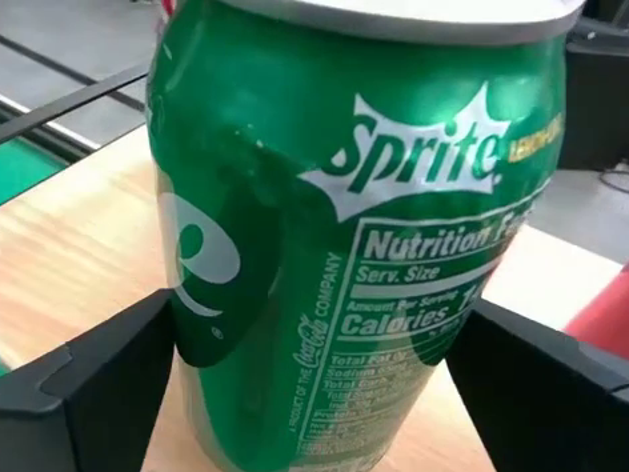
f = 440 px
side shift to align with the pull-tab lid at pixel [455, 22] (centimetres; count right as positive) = +1
